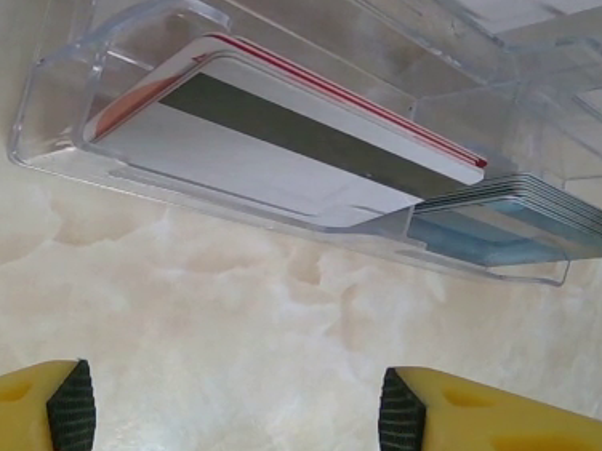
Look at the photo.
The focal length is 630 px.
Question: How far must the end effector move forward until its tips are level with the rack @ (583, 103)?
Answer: 210 millimeters

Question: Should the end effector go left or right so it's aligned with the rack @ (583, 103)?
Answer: right

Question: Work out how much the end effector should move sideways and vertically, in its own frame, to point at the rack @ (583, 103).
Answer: right by 163 millimeters, down by 31 millimeters

